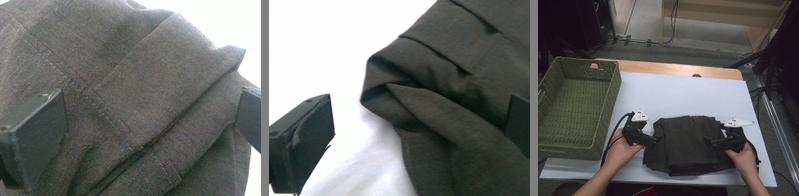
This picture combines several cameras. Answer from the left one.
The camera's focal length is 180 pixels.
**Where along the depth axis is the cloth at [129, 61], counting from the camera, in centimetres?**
About 12.2cm

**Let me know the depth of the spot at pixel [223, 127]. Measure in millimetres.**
About 94mm

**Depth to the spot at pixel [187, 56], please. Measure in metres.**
About 0.116m

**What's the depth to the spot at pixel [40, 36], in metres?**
About 0.131m

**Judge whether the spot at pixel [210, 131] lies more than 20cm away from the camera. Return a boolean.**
False

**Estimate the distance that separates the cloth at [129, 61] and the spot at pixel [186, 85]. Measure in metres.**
About 0.042m

